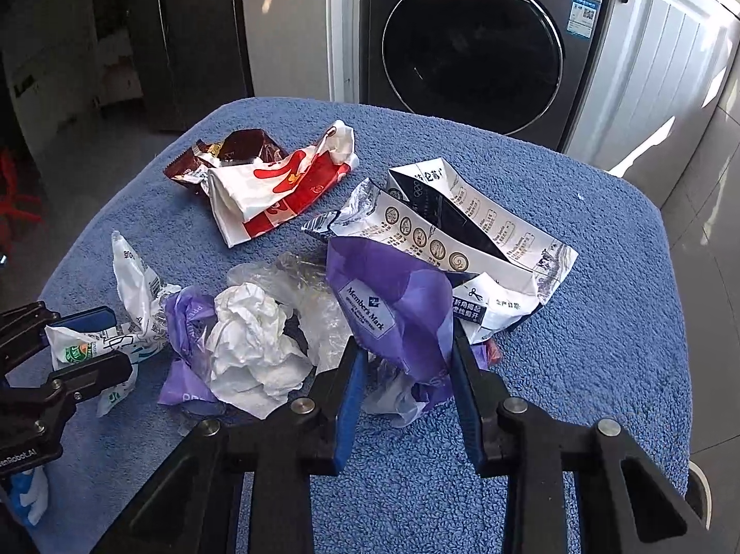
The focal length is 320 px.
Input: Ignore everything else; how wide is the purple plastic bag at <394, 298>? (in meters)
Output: 0.036
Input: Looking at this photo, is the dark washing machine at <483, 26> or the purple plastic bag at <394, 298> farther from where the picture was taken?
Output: dark washing machine
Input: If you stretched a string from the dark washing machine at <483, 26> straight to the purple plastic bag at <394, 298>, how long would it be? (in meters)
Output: 0.789
